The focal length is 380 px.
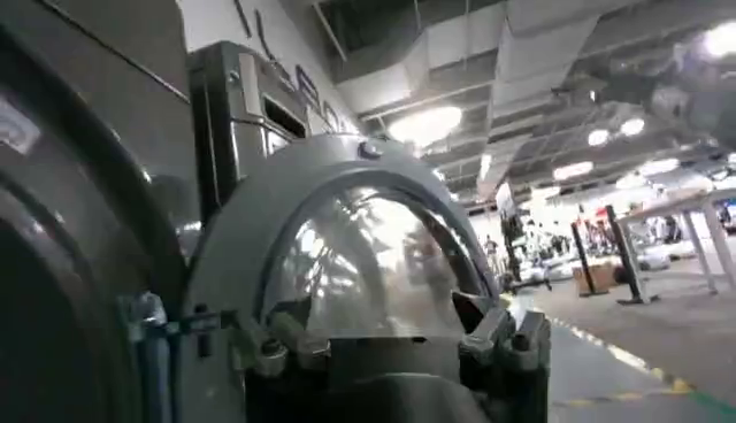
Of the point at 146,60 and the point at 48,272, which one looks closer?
the point at 48,272

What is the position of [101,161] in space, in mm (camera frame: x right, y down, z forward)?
(-215, -44, 303)

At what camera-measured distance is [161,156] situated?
355 mm

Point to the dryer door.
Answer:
(368, 253)

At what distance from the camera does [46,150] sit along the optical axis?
0.272 m

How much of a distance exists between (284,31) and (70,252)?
12.619 feet

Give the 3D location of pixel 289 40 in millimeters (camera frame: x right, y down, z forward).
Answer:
(-789, -1736, 3736)

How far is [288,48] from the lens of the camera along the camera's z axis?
3.645 meters

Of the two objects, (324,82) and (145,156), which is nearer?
(145,156)

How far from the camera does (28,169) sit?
10.18 inches

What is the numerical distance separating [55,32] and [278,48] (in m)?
3.426

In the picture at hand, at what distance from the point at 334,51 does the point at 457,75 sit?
2491 mm

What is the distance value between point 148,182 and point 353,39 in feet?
19.327

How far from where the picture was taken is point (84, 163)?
298 millimetres

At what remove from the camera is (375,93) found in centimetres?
608.7

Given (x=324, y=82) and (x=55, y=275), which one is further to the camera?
(x=324, y=82)

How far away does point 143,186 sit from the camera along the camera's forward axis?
32.4 cm

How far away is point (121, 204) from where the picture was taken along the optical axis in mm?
317
